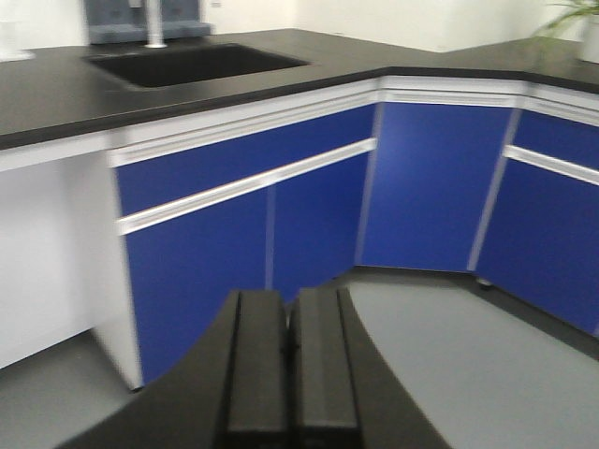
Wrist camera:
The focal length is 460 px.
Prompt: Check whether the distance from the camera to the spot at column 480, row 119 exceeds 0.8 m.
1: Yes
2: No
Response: 1

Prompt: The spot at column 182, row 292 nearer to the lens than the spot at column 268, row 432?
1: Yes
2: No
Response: 2

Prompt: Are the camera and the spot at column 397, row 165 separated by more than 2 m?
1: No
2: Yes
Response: 1

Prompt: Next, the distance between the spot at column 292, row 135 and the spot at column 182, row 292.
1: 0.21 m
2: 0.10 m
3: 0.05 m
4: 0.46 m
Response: 4

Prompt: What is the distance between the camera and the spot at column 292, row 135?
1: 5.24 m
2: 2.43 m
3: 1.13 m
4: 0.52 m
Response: 3

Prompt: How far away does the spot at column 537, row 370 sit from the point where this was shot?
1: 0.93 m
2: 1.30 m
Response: 2

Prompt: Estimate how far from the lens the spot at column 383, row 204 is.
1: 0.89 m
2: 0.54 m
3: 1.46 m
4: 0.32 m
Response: 3

